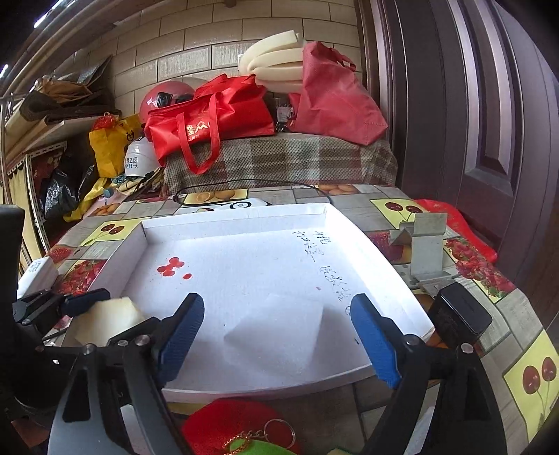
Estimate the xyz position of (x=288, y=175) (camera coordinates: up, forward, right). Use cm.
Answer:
(17.7, 60.7, 3.3)

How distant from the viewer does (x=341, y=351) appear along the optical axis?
0.153 metres

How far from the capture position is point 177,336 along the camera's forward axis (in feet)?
0.255

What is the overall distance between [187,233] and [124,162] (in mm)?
674

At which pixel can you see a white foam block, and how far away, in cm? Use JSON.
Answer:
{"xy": [280, 335], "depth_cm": 16.9}

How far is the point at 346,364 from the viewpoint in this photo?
14.2cm

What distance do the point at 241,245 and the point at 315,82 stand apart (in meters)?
0.502

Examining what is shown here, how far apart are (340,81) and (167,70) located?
76.7cm

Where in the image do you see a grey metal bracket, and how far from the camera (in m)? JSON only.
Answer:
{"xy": [425, 245], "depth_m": 0.222}

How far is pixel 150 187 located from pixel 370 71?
2.998 feet

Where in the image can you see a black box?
[461,317]

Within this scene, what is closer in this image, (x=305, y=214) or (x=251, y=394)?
(x=251, y=394)

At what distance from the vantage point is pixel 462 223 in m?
0.465

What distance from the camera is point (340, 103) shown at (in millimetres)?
490

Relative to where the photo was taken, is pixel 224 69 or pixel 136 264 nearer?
pixel 136 264

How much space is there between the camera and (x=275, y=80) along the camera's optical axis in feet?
1.835

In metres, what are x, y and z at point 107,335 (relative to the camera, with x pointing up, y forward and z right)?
(-0.078, 0.119, -0.135)

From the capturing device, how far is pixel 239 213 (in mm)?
308

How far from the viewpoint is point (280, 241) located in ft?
0.978

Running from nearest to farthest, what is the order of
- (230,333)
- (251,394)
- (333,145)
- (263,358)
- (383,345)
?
1. (383,345)
2. (251,394)
3. (263,358)
4. (230,333)
5. (333,145)
